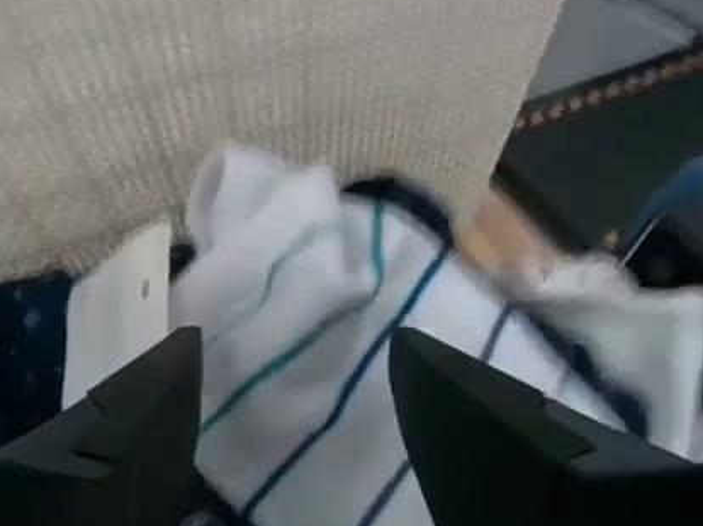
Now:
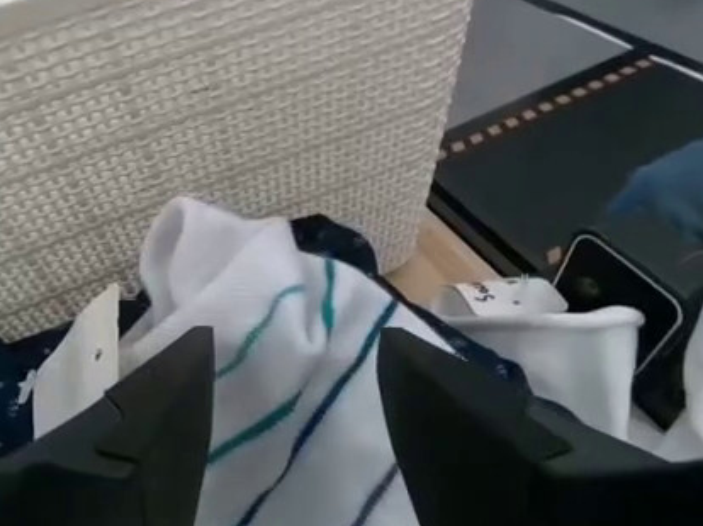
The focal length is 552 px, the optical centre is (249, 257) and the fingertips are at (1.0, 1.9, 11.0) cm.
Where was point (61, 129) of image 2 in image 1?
[147, 58]
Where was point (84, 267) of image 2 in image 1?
[148, 200]
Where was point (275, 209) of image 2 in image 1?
[345, 166]
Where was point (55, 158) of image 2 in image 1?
[136, 87]
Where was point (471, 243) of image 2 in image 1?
[529, 219]
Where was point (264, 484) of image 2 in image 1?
[312, 426]
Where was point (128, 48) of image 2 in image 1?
out of view
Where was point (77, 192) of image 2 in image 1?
[152, 124]
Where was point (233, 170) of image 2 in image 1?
[309, 120]
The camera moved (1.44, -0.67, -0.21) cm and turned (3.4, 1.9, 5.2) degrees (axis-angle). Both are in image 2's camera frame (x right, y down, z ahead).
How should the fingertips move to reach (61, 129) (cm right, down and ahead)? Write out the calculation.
Same point in image 1: (147, 58)
Lens distortion: small
Corrected for the turn = (147, 58) rotated by (-3.4, -1.9, -5.2) degrees = (114, 104)
Shift in x = 114 - 61 = 53 px
Pixels from centre = 114 - 249 = -135 px
Depth = (focal length × move right - pixels from centre × move ahead) / shift = (552 × 1.44 - (-135) × (-0.21)) / 53 = (794.88 - 28.35) / 53 = 766.53 / 53 = 14.5 cm
Right of the camera = (x - centre x) × depth / focal length = (61 - 249) × 14.5 / 552 = -4.9 cm
Down from the camera = (y - centre y) × depth / focal length = (129 - 257) × 14.5 / 552 = -3.4 cm
From the fingertips = (right, down, depth) - fingertips = (-4.9, -3.4, 14.5) - (1.0, 1.9, 11.0) = (-5.9, -5.3, 3.5) cm
Is that point where the fingertips would close? no
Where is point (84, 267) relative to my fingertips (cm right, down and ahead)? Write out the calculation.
Same point in image 1: (148, 200)
Lens distortion: small
Corrected for the turn = (148, 200) rotated by (-3.4, -1.9, -5.2) degrees = (126, 243)
Shift in x = 126 - 84 = 42 px
Pixels from centre = 126 - 249 = -123 px
Depth = (focal length × move right - pixels from centre × move ahead) / shift = (552 × 1.44 - (-123) × (-0.21)) / 42 = (794.88 - 25.83) / 42 = 769.05 / 42 = 18.3 cm
Right of the camera = (x - centre x) × depth / focal length = (84 - 249) × 18.3 / 552 = -5.5 cm
Down from the camera = (y - centre y) × depth / focal length = (267 - 257) × 18.3 / 552 = 0.3 cm
From the fingertips = (right, down, depth) - fingertips = (-5.5, 0.3, 18.3) - (1.0, 1.9, 11.0) = (-6.5, -1.6, 7.3) cm
Is that point where the fingertips would close? no
